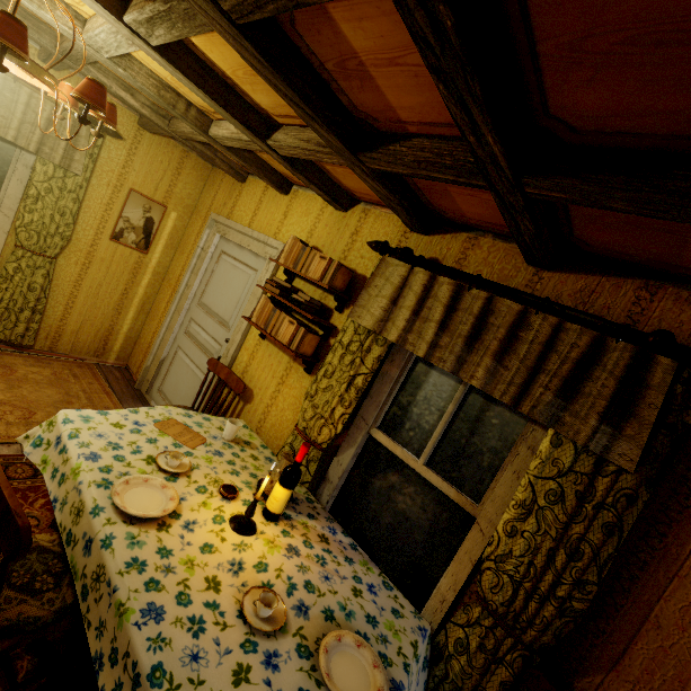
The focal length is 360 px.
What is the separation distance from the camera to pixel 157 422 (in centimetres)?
238

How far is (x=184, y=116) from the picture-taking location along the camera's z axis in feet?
8.81

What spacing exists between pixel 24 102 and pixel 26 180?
0.68 metres

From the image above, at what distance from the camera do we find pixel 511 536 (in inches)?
66.6

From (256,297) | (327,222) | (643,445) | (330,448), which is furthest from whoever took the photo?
(256,297)

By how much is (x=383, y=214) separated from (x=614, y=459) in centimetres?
212

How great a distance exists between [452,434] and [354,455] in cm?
71

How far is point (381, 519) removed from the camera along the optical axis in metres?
2.33

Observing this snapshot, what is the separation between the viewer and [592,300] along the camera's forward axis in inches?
72.4

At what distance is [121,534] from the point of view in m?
1.48

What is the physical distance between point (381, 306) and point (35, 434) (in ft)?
6.95

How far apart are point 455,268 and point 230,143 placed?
1.99 meters

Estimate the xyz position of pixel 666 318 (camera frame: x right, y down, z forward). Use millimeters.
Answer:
(1475, -125, 1651)

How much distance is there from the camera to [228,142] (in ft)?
9.14

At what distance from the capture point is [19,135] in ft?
10.7

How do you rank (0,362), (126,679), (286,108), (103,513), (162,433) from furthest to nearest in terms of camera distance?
(0,362) > (162,433) > (286,108) > (103,513) > (126,679)

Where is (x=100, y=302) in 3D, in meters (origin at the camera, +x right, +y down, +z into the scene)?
(-2.95, -0.52, 4.38)

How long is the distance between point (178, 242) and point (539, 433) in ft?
15.1

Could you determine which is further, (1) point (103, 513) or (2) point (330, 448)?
(2) point (330, 448)

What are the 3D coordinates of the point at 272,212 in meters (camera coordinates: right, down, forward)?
(-0.73, -1.34, 3.63)

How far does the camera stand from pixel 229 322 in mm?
3771

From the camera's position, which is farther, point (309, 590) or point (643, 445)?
point (309, 590)

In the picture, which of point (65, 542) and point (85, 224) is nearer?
point (65, 542)
